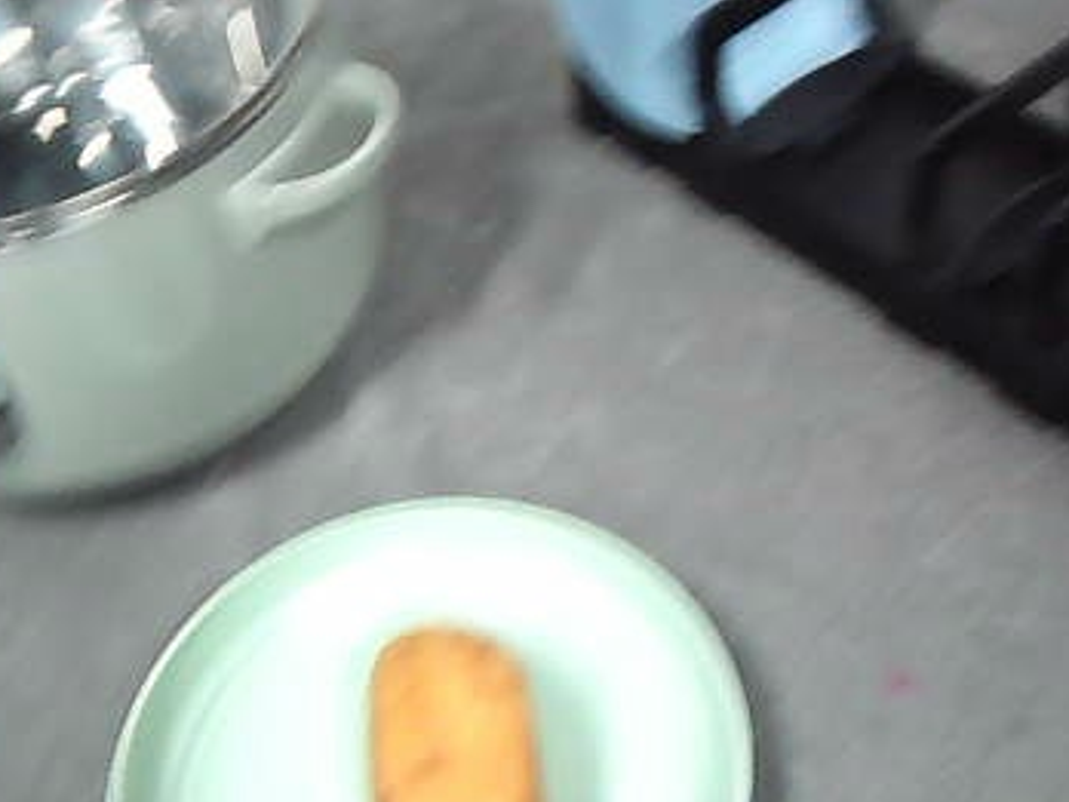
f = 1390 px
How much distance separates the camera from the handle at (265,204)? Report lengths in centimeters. The camera is 45.4 centimeters from the handle at (265,204).
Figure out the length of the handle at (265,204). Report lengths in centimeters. Somewhere around 7.7 centimeters.
